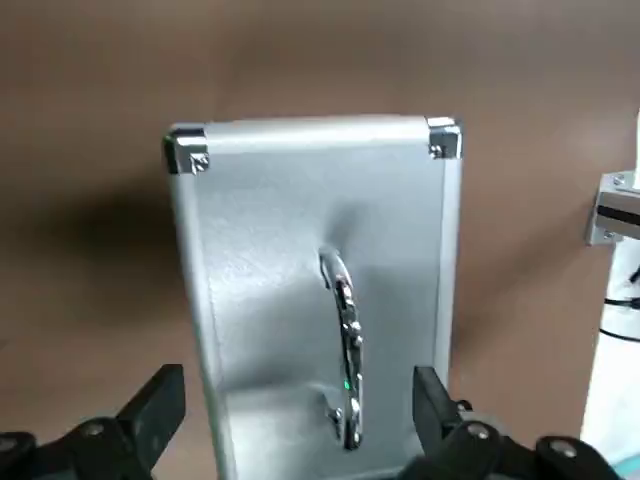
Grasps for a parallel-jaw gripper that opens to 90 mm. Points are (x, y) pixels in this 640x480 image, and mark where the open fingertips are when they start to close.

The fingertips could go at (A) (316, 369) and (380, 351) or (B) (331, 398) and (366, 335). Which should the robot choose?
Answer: A

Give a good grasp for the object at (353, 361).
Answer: [[321, 366], [376, 356]]

